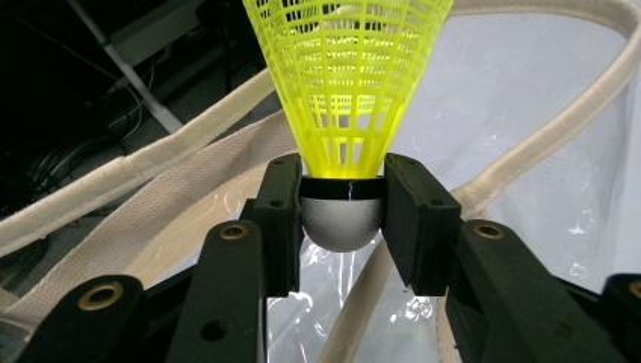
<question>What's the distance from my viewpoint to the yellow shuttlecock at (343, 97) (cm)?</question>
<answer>9.1 centimeters.</answer>
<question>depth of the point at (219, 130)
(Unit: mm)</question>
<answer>126 millimeters.</answer>
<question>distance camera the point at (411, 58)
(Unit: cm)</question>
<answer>8.8 centimeters.</answer>
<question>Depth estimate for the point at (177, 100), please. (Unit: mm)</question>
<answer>1489 millimeters.</answer>
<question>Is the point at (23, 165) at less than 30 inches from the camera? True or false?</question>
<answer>False.</answer>
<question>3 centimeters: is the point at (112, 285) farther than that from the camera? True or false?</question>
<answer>True.</answer>
